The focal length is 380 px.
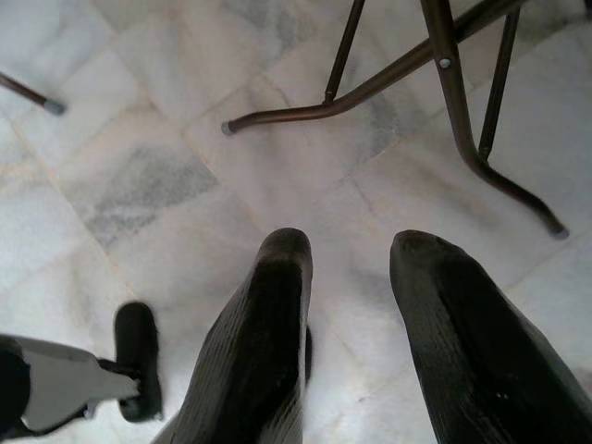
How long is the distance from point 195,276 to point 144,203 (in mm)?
177

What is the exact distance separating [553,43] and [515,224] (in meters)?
0.41

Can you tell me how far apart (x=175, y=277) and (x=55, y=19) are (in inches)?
26.61

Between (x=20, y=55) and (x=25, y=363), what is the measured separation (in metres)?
0.77

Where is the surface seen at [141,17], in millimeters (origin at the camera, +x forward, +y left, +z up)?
(836, 346, 450)

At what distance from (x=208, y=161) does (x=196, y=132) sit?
0.07m

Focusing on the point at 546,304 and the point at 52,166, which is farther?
the point at 52,166

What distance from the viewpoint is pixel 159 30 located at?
2.692 feet

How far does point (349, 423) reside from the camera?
2.018 feet

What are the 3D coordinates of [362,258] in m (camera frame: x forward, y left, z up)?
(0.672, -0.120, -0.073)

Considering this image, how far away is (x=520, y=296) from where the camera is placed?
0.65 metres

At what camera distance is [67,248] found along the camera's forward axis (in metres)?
0.71

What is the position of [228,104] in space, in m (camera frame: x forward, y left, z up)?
(0.760, 0.137, 0.231)

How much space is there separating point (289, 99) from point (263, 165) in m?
0.15

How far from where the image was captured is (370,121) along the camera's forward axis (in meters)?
0.73

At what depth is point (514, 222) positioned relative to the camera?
673 mm

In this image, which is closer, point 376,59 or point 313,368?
point 313,368

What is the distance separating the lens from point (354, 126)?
0.73 metres

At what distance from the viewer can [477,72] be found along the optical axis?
29.22 inches

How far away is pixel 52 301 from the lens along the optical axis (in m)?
0.69

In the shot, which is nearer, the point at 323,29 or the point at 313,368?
the point at 313,368
